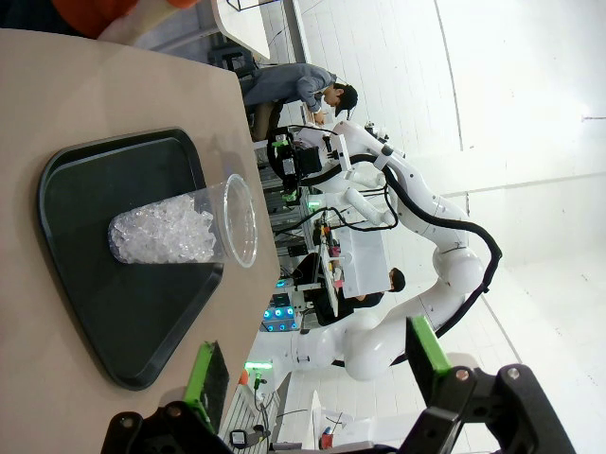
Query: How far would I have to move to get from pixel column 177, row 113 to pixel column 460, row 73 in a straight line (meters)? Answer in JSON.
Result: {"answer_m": 3.69}
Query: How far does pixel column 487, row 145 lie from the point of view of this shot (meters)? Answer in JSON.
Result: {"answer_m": 3.41}
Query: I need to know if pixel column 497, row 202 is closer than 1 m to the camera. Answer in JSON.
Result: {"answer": false}
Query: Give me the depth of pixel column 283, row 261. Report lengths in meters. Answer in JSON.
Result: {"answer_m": 3.06}
